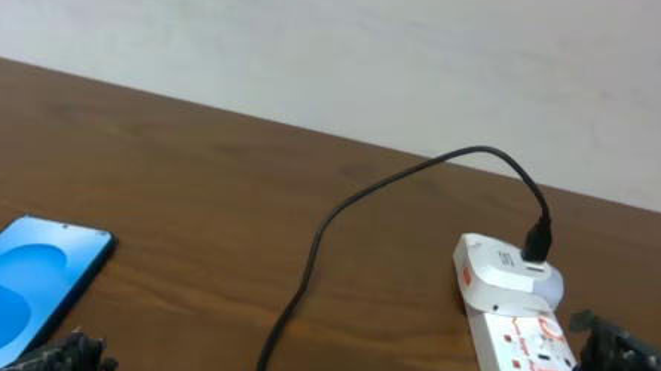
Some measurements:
I need to know which of point (55, 227) and point (539, 52) is farther from the camera.
=> point (539, 52)
What's the depth to point (386, 109) in metres?
=> about 0.588 m
Point (275, 214) or point (386, 117), which one's closer?
=> point (275, 214)
Compute the depth of point (11, 12) in camera coordinates. (Unit: metres)
=> about 0.573 m
What's the distance from my viewpoint to point (268, 86) in metres?
=> about 0.588 m
